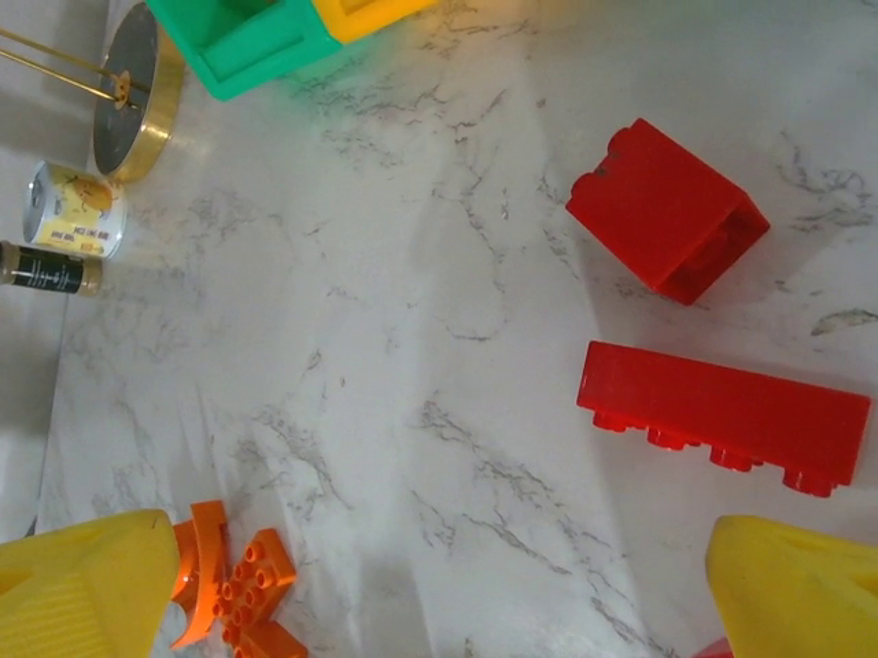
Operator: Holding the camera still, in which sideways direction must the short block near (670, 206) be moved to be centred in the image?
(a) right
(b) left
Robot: b
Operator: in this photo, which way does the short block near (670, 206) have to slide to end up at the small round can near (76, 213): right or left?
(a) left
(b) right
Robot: a
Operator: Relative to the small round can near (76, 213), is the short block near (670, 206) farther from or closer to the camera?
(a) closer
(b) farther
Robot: a
